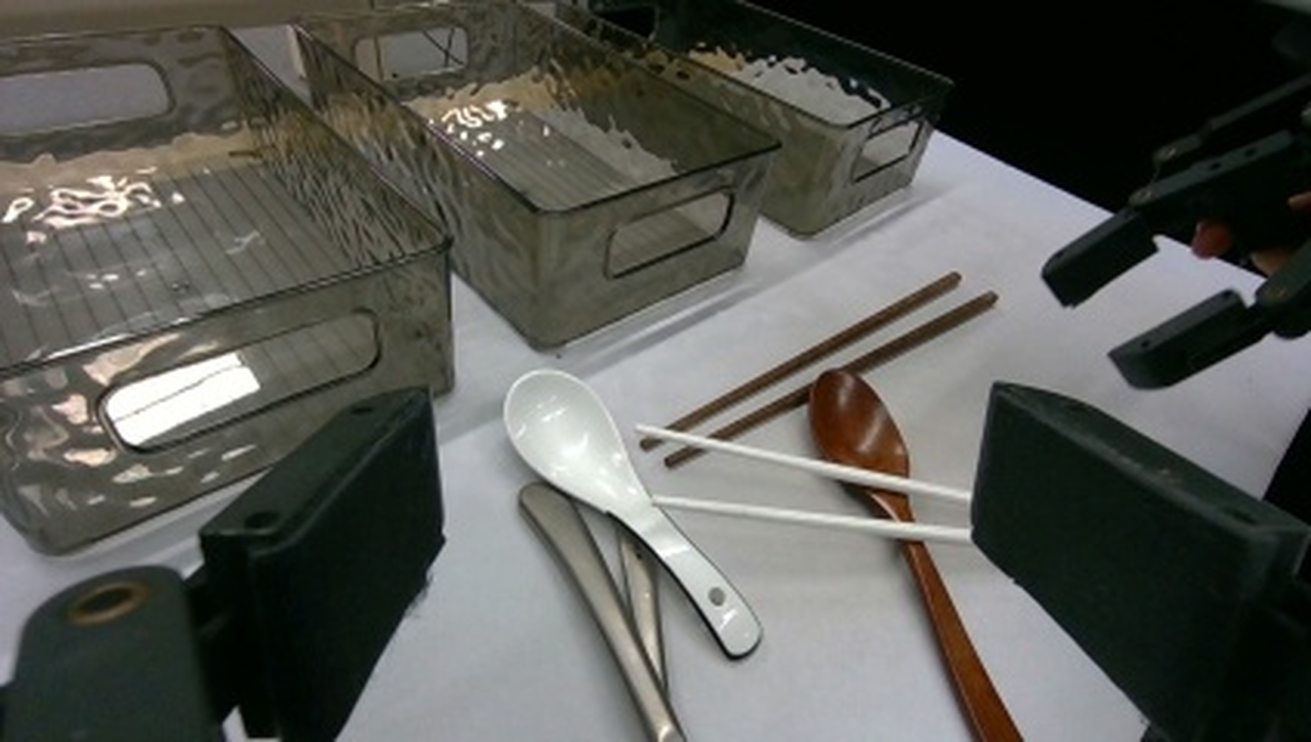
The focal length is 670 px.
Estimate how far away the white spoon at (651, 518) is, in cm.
25.5
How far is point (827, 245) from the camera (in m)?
0.431
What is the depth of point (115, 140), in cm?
37.4
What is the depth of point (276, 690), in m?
0.063
